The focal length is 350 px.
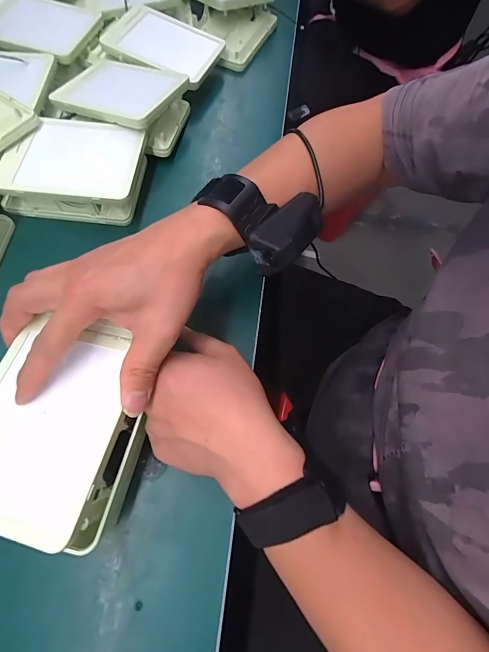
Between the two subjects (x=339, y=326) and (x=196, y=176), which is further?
(x=339, y=326)

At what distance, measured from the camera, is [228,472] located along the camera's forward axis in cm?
24.0

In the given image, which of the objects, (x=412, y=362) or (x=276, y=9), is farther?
(x=276, y=9)

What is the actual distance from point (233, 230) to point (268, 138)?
0.920ft

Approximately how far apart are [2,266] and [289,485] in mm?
351

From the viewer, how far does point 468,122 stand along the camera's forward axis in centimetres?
22.7

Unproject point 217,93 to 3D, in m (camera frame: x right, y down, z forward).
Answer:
(-0.038, -0.326, 0.438)

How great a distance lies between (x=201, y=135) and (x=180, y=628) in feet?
1.583

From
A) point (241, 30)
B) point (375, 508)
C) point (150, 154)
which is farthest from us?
point (241, 30)

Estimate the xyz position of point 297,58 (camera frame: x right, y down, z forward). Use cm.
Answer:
(10.2, -52.9, 61.4)

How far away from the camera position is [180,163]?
0.422 meters

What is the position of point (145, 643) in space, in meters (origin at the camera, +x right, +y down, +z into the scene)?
(-0.069, 0.210, 0.269)

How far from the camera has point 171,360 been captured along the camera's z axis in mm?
252

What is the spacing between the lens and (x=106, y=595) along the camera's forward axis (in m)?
0.275

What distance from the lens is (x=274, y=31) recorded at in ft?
1.561

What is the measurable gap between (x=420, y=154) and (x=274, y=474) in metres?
0.257

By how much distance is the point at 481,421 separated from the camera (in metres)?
0.254

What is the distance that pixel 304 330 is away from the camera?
494 mm

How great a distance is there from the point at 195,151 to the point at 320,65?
416 millimetres

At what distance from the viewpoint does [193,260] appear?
0.227 metres

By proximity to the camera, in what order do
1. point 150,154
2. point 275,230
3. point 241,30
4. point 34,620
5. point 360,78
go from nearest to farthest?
point 275,230 → point 34,620 → point 150,154 → point 241,30 → point 360,78

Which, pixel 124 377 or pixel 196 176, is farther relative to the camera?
pixel 196 176

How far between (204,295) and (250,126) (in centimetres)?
24.3
